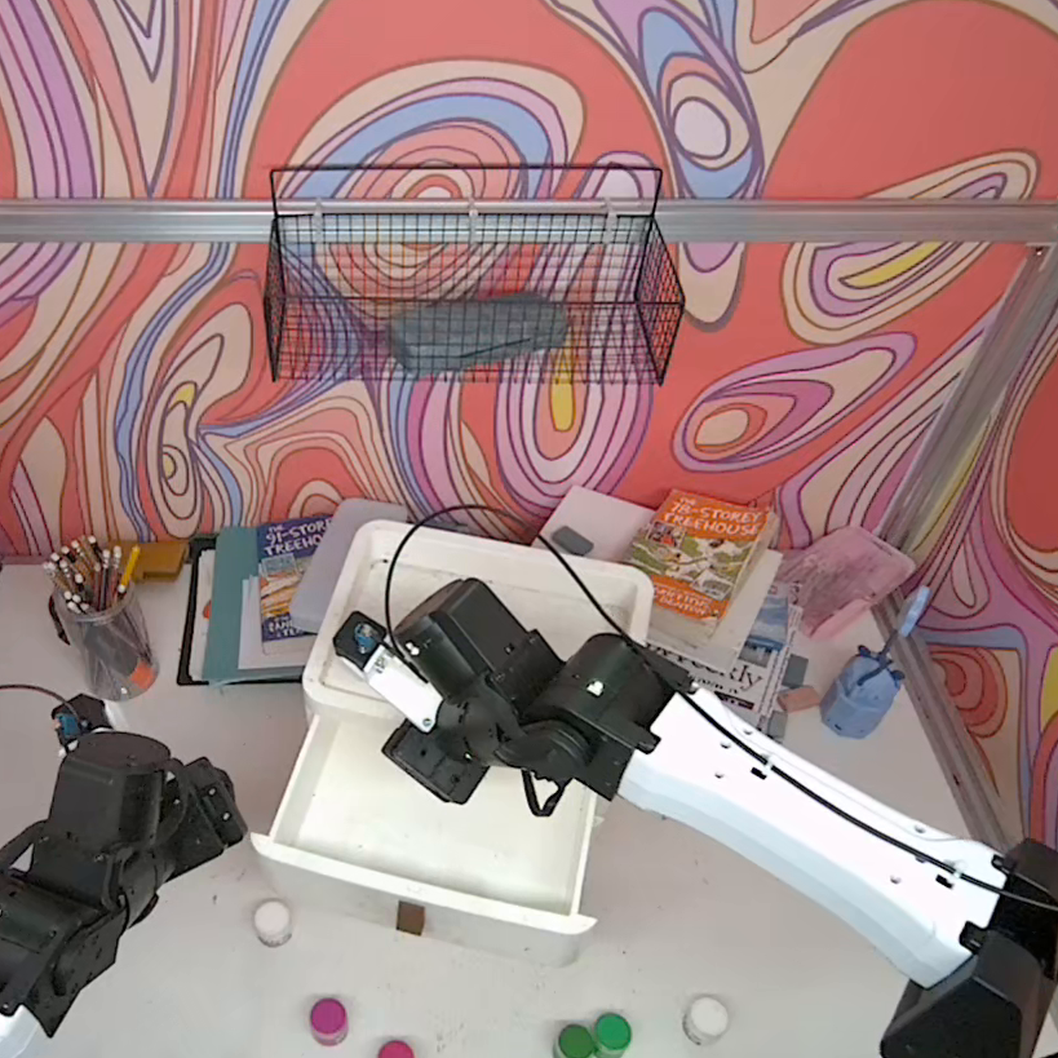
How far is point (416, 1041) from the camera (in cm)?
84.7
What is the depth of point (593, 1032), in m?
0.83
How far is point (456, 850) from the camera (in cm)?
79.2
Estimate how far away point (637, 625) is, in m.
0.81
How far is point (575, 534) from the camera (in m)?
1.12
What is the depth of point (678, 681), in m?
0.52
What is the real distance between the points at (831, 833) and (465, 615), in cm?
22.7
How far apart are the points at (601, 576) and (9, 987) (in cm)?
57.1
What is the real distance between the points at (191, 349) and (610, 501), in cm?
52.4
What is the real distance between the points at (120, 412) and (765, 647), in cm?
79.1
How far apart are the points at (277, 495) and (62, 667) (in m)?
0.33
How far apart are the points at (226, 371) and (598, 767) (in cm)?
71.7
